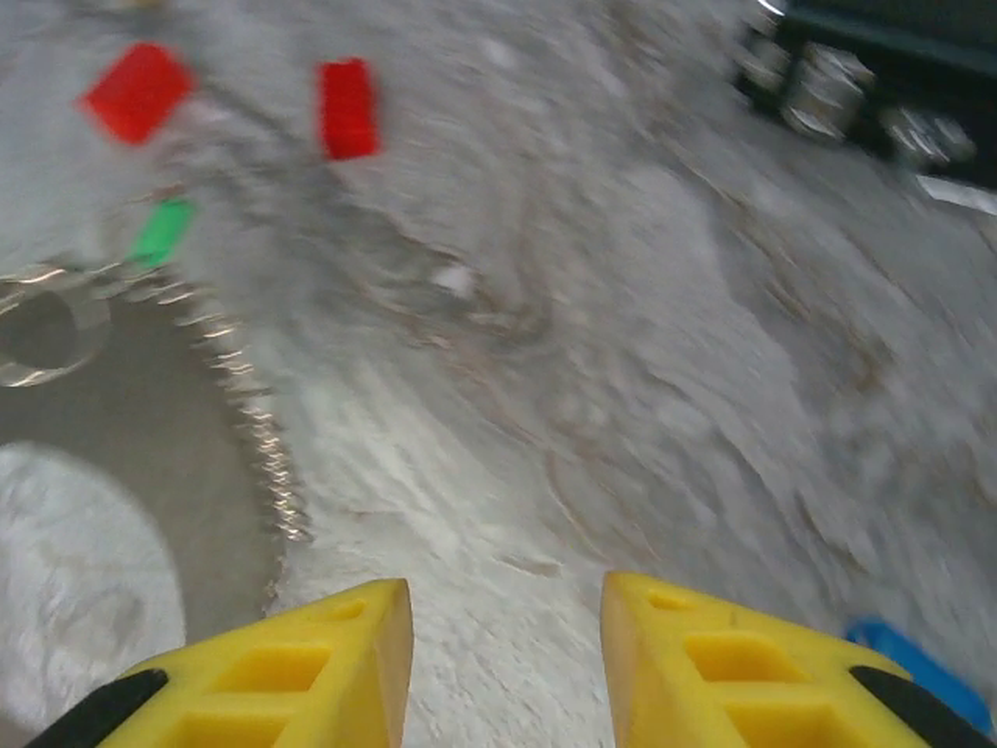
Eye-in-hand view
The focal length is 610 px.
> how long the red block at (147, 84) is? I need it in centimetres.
around 6.4cm
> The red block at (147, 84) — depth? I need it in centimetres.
About 37.9cm from the camera.
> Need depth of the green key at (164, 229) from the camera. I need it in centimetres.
That's 35.0cm.
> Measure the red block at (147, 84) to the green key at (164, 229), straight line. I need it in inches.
Estimated: 4.2in.
